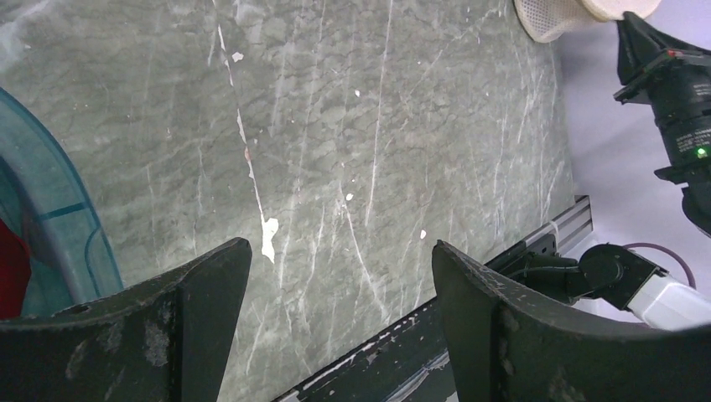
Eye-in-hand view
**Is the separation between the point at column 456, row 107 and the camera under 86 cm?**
yes

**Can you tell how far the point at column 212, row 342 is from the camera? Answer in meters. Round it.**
Estimated at 0.11 m.

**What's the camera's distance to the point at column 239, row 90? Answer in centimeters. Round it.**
26 cm from the camera.

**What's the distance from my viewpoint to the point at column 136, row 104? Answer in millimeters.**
The point at column 136, row 104 sits about 217 mm away.

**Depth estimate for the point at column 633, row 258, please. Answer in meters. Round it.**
0.41 m, roughly.

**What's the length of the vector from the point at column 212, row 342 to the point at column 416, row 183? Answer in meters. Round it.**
My estimate is 0.29 m.

